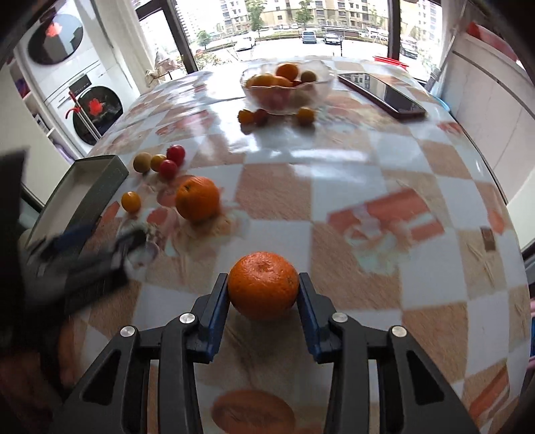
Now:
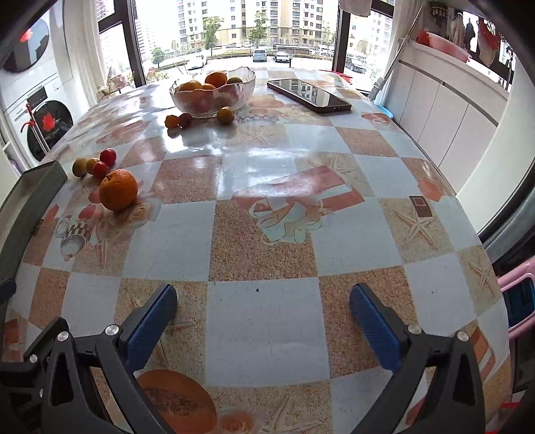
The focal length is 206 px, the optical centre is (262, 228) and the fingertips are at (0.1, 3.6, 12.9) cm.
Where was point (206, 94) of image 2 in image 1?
[284, 91]
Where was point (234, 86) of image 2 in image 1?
[315, 86]
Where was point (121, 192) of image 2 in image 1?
[203, 204]
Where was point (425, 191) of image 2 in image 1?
[493, 222]
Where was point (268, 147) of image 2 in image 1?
[356, 160]
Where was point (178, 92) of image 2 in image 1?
[252, 87]
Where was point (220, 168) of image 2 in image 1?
[310, 181]
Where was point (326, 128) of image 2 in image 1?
[407, 140]
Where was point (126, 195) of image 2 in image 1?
[209, 206]
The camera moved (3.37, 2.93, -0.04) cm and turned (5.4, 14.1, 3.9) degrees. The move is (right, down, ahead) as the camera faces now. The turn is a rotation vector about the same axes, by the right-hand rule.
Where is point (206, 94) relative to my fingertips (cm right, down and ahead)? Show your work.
Match in image 1: (284, 91)
Lens distortion: too large to triangulate
Depth by eye ≈ 20.0 cm
Right of the camera ≈ -6.6 cm
Down from the camera ≈ -15.9 cm
Offset = (right, down, depth) - fingertips = (-6.6, -15.9, 20.0) - (0.1, 3.6, 12.9) = (-6.7, -19.5, 7.1) cm
If I closed now, would that point be between the fingertips? no
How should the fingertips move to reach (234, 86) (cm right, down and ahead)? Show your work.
Match in image 1: (315, 86)
Lens distortion: large, but it mostly cancels out here
Corrected for the turn = (315, 86) rotated by (-5.4, -14.1, -3.9) degrees = (253, 115)
Disparity in y = 115 - 86 = 29 px
Pixels from centre = 115 - 228 = -113 px
Depth = (focal length · move down - pixels from centre · move ahead) / disparity = (206 · 2.93 - (-113) · (-0.04)) / 29 = (603.58 - 4.52) / 29 = 599.06 / 29 = 20.7 cm
Right of the camera ≈ -3.4 cm
Down from the camera ≈ -17.3 cm
Offset = (right, down, depth) - fingertips = (-3.4, -17.3, 20.7) - (0.1, 3.6, 12.9) = (-3.5, -20.9, 7.8) cm
If I closed now, would that point be between the fingertips? no
